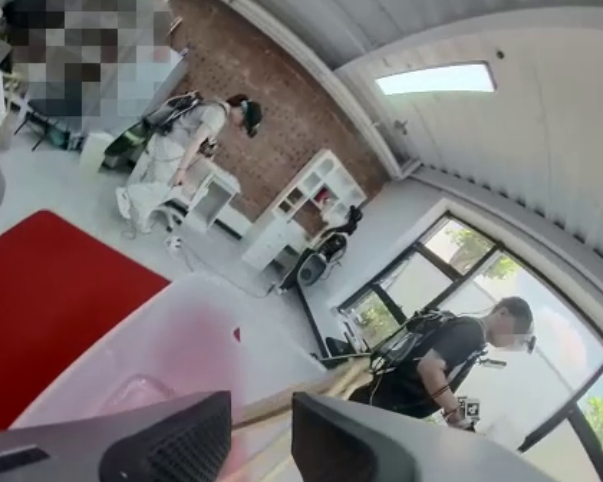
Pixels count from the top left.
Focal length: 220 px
Question: So how far away from us is point (359, 238) in this picture? Tell me briefly.
Answer: 3.84 m from the camera.

Question: Give me the range from the camera to point (69, 281). Answer in a sentence.
Answer: The depth is 0.27 m.

Question: Verify: point (297, 167) has smaller depth from the camera than point (306, 337).
Answer: no

Question: Depth difference? point (418, 171) vs. point (392, 114). Tell me briefly.
Answer: Estimated 0.52 m.

Question: Please estimate how far point (69, 281) lies from point (359, 238). Answer in a sentence.
Answer: It comes to 3.85 m.

Question: From this vantage point, how far off is point (282, 227)? Tell me briefly.
Answer: Somewhere near 3.22 m.

Question: What is the Euclidean distance between point (306, 337) and point (392, 114)? Tell me briefly.
Answer: About 3.54 m.

